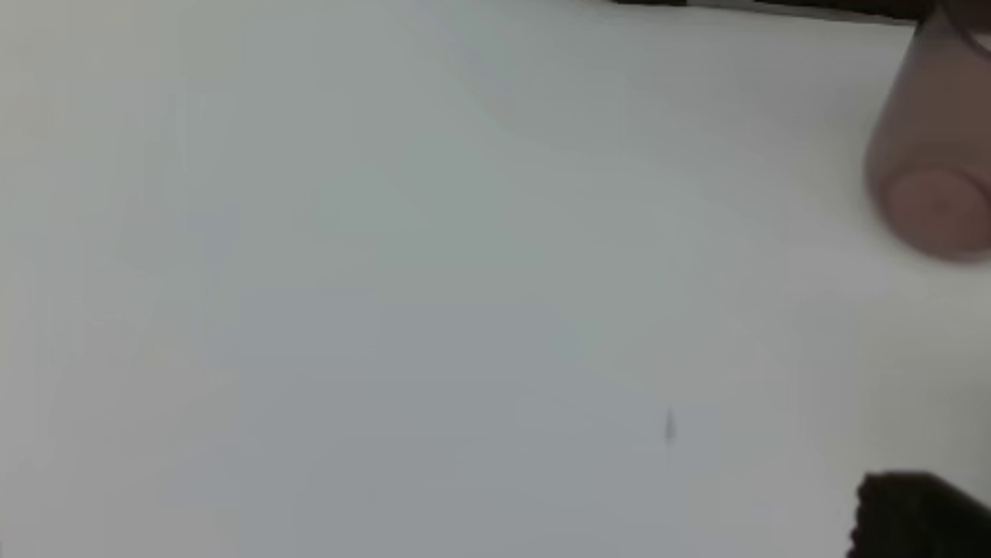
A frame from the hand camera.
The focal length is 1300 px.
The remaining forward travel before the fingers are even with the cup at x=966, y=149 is 28.8 centimeters.
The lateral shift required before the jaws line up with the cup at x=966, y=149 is 18.2 centimeters right.
